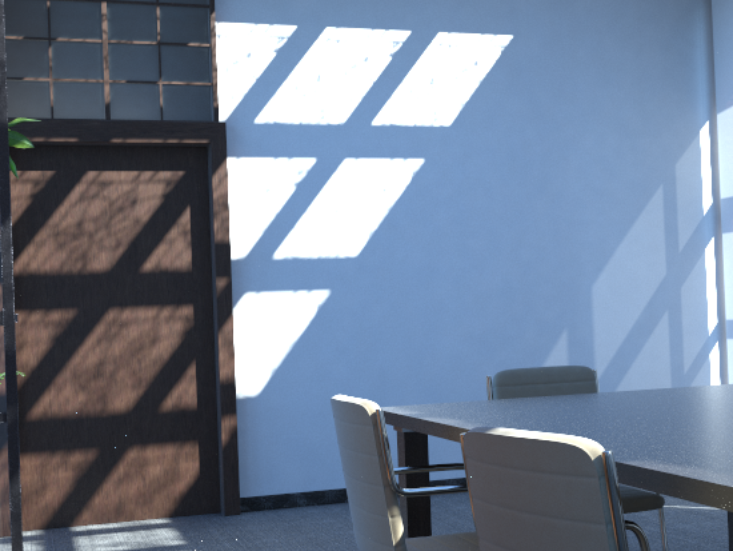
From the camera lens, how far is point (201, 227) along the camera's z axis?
7.51 m

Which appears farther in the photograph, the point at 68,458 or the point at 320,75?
the point at 320,75

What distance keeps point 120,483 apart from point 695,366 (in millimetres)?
4045

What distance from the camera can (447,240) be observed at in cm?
788

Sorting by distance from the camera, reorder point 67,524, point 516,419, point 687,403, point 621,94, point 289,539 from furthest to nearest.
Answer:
point 621,94 > point 67,524 > point 289,539 > point 687,403 > point 516,419

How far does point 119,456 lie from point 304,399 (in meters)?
1.18

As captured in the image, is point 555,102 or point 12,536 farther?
point 555,102

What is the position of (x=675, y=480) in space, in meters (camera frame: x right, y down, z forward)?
(0.67, 0.45, 2.52)

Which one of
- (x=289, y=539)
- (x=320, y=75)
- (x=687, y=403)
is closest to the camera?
(x=687, y=403)

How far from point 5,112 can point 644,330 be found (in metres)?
5.04

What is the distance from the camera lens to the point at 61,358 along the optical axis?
7.25 meters

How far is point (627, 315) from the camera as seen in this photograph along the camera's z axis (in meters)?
8.22

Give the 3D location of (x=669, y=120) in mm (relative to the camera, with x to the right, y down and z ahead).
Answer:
(2179, -1113, 8384)

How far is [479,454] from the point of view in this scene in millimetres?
2644

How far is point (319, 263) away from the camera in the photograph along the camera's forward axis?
7.64 meters

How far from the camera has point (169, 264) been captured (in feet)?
24.4

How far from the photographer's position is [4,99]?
182 inches

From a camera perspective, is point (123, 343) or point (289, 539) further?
point (123, 343)

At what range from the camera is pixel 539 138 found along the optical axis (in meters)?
8.10

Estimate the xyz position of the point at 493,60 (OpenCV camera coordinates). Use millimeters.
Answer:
(869, -1461, 8033)

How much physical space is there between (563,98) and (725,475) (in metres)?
5.96

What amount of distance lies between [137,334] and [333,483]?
156cm

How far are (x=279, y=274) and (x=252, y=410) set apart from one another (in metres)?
0.87
